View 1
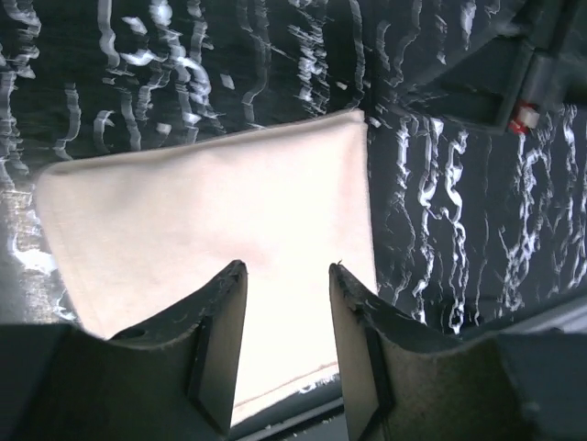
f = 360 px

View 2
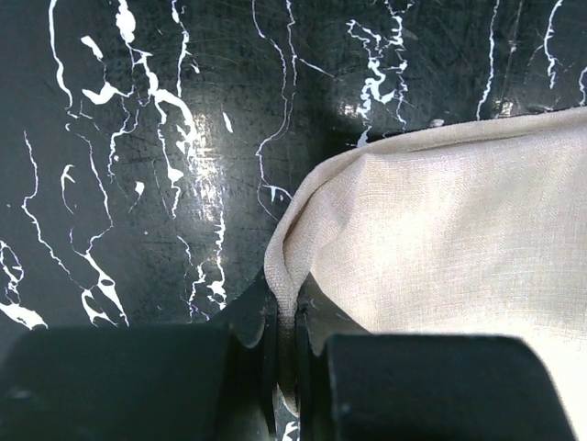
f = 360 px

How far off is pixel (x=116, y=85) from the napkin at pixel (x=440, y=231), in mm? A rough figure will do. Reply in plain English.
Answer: Between the napkin at pixel (x=440, y=231) and pixel (x=116, y=85), the distance is 175 millimetres.
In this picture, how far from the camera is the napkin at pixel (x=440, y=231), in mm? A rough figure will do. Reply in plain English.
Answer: The distance between the lens and the napkin at pixel (x=440, y=231) is 184 millimetres.
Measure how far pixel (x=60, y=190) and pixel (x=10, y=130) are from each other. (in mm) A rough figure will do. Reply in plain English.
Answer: The segment joining pixel (x=60, y=190) and pixel (x=10, y=130) has a length of 36 millimetres.
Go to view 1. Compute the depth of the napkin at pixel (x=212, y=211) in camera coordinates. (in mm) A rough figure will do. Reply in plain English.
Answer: The distance between the camera and the napkin at pixel (x=212, y=211) comes out to 281 millimetres.
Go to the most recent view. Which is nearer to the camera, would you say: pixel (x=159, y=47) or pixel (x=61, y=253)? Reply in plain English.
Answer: Of pixel (x=159, y=47) and pixel (x=61, y=253), the camera is closer to pixel (x=159, y=47).
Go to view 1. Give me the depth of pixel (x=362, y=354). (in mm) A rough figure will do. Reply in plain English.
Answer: The range from the camera to pixel (x=362, y=354) is 77 millimetres.
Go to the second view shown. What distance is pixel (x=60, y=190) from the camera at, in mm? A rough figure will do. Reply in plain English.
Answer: The distance from the camera to pixel (x=60, y=190) is 190 millimetres.
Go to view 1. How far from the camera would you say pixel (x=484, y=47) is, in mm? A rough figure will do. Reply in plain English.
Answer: Looking through the camera, pixel (x=484, y=47) is about 231 millimetres away.
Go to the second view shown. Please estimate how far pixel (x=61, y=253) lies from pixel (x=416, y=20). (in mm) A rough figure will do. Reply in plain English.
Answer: Pixel (x=416, y=20) lies at a distance from pixel (x=61, y=253) of about 222 millimetres.
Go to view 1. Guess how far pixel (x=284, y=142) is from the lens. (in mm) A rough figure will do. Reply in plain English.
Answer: The z-distance from the camera to pixel (x=284, y=142) is 297 millimetres.
